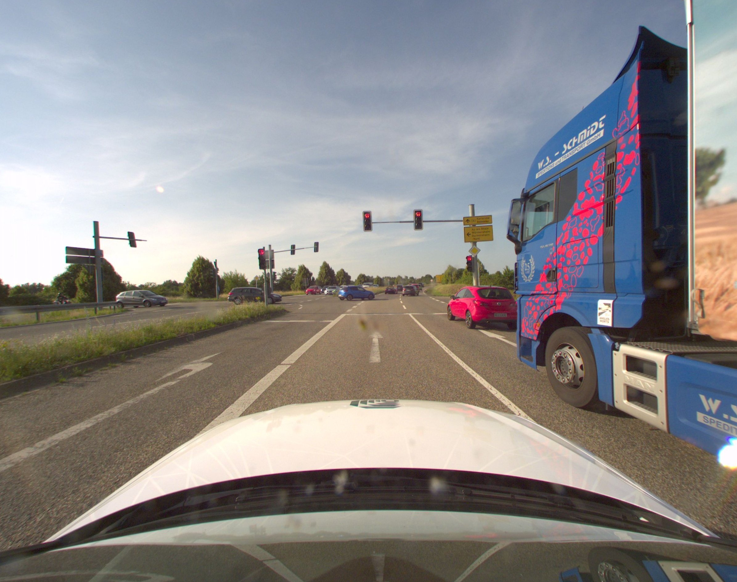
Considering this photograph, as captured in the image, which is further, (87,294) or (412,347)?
(87,294)

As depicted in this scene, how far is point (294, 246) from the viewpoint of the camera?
42.2m

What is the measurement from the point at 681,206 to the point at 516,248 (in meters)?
2.60

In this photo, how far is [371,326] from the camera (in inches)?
440

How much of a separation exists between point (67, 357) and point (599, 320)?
343 inches

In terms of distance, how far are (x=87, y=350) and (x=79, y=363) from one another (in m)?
0.72

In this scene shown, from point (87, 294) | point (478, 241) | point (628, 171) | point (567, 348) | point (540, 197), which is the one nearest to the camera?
point (628, 171)

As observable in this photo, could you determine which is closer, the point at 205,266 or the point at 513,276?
the point at 513,276

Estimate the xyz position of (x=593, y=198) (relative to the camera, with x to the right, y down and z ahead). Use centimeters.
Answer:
(250, -102, 330)

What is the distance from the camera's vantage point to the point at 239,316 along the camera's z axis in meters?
12.5

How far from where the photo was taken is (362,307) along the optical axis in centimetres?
2078

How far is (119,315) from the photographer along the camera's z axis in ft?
57.3

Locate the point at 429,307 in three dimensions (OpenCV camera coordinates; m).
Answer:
(4.16, 1.08, 20.48)

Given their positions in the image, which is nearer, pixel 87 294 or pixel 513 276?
pixel 513 276

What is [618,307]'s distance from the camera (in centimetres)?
297

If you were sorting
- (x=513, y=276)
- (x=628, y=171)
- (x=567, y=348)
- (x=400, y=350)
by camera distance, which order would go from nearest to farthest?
(x=628, y=171) → (x=567, y=348) → (x=513, y=276) → (x=400, y=350)

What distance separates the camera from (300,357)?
6.52 metres

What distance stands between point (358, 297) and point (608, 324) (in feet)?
90.8

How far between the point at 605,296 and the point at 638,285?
0.29 meters

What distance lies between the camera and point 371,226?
21.8 m

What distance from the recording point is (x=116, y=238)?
26.3m

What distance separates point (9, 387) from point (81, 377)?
81 cm

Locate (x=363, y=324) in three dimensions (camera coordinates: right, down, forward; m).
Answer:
(-0.19, 1.30, 11.76)
